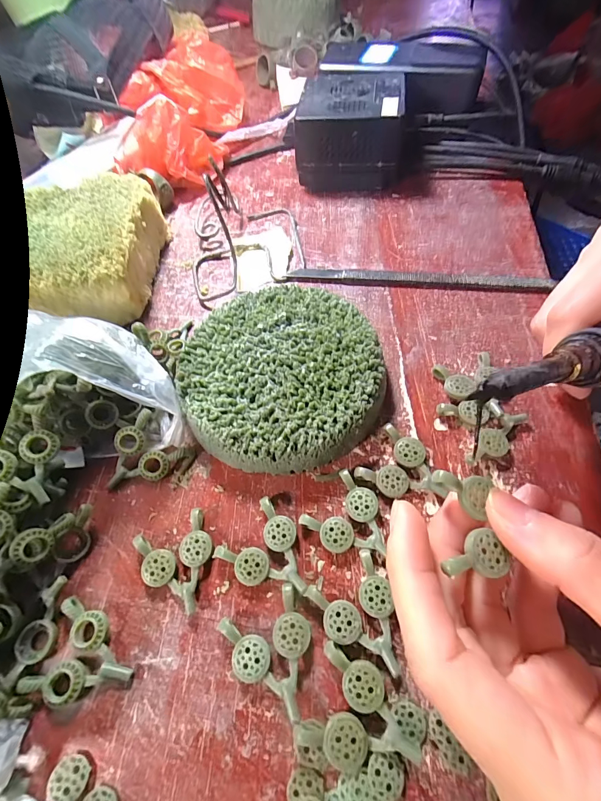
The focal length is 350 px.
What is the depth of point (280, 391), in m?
0.165
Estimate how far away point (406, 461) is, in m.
0.154
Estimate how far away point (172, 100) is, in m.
0.261
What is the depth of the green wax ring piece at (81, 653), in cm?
13.1
